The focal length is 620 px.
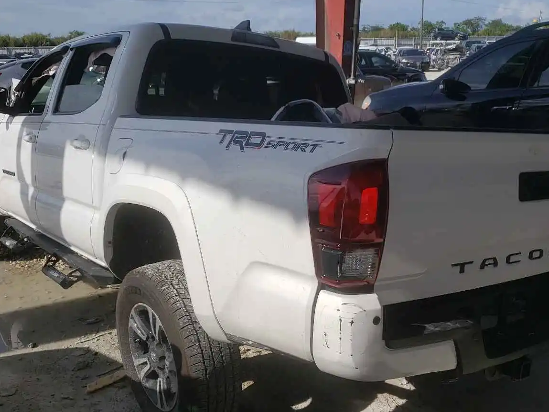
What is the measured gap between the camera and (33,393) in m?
3.48

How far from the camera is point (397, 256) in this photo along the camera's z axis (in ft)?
6.95

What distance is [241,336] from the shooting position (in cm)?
243

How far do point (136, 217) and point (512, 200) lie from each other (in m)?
1.94

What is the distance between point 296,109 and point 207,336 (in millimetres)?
1449

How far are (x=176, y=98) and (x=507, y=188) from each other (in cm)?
205

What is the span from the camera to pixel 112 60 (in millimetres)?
3631

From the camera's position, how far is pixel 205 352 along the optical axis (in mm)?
2659

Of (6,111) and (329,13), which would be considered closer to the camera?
(6,111)

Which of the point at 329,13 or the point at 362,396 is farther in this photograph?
the point at 329,13

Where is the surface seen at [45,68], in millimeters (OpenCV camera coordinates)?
(-1721, -1033, 4767)

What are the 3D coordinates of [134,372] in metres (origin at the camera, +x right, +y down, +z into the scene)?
(-0.72, 0.86, 3.21)

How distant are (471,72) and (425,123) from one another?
662 millimetres

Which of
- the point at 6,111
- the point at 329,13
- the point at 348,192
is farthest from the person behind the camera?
the point at 329,13

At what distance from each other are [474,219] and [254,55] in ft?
7.00

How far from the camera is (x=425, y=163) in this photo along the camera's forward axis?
214cm

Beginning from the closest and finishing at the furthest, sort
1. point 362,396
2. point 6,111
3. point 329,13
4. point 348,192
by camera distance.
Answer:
point 348,192
point 362,396
point 6,111
point 329,13

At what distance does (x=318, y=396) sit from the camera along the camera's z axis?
11.1ft

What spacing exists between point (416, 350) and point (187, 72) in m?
2.27

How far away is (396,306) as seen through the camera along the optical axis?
2.18m

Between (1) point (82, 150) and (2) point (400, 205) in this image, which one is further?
(1) point (82, 150)

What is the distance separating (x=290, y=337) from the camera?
219 cm

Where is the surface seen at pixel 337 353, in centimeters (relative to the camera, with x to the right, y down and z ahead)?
(21, 50, 206)
